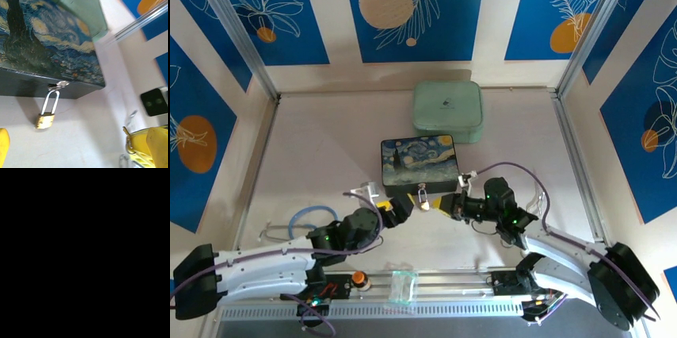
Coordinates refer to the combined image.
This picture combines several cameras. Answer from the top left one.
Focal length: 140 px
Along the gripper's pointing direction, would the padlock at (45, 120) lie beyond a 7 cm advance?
yep

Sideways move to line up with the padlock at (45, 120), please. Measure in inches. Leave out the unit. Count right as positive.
-2.1

